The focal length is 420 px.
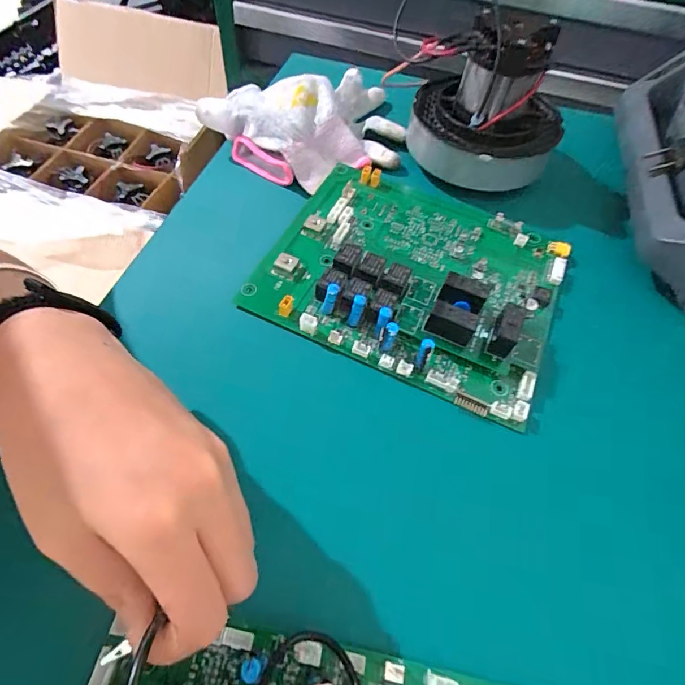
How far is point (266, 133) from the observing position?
0.347 metres

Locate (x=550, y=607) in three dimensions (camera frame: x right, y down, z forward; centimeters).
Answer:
(10.3, 13.1, 21.7)

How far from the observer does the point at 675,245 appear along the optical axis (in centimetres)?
29.1

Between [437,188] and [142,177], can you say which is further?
[142,177]

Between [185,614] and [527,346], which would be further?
[527,346]

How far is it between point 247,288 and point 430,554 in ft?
0.655

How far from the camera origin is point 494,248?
12.94 inches

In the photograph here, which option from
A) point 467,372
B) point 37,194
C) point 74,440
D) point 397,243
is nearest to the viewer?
point 74,440

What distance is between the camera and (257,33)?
1.848 ft

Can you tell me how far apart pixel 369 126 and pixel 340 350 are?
24.4 cm

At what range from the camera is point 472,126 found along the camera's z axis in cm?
33.8

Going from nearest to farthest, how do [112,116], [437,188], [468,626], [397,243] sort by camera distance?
[468,626], [397,243], [437,188], [112,116]

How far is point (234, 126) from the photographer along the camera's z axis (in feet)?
1.152

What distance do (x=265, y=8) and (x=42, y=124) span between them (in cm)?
77.7

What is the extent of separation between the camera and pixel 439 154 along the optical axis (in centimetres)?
34.7

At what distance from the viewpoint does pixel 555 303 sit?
305 millimetres

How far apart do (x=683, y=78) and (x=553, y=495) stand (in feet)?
1.312

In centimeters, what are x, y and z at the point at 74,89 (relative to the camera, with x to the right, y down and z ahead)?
(-67.7, -64.2, 101.8)

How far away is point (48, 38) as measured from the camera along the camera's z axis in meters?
1.338

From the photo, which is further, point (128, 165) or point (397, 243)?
point (128, 165)

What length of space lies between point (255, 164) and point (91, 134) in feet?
2.945

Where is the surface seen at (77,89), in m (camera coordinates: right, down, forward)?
(-0.672, -0.644, 1.019)

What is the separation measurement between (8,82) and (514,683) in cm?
141.8
